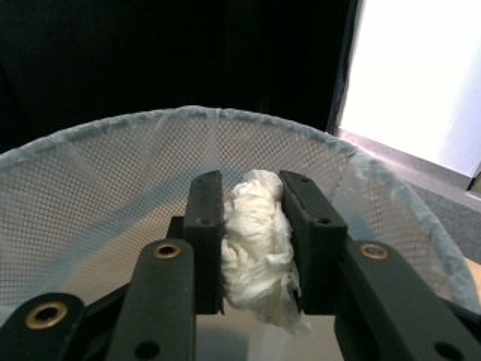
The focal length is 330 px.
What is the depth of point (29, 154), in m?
0.194
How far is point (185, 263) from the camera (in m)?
0.066
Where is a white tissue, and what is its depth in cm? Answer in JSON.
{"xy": [259, 266], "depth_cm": 8.2}
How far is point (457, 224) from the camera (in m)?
1.414
